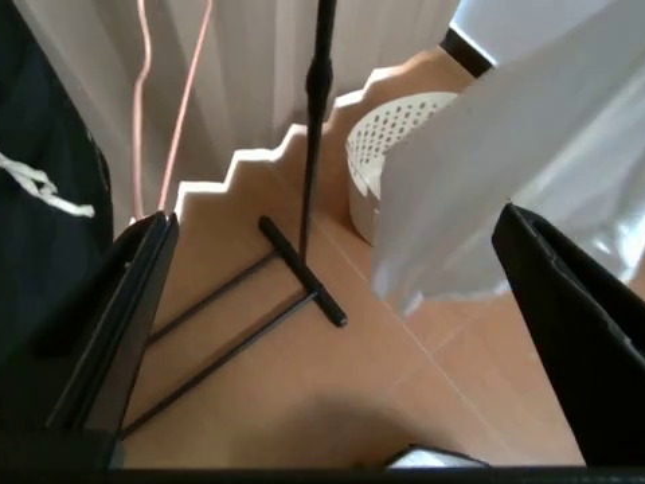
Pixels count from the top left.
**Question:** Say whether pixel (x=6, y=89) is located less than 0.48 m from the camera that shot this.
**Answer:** yep

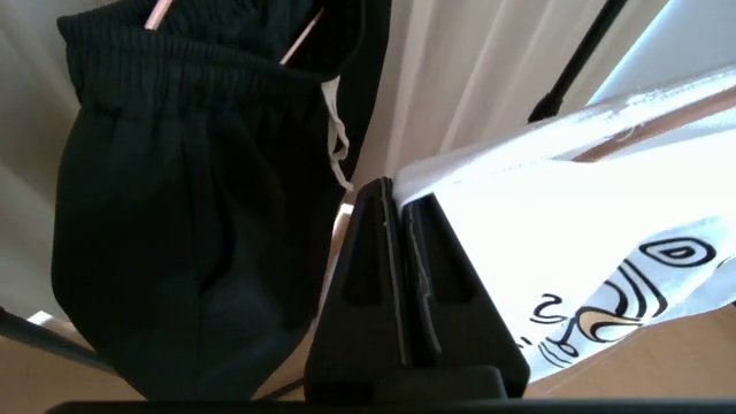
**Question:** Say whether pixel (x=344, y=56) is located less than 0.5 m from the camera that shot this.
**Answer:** yep

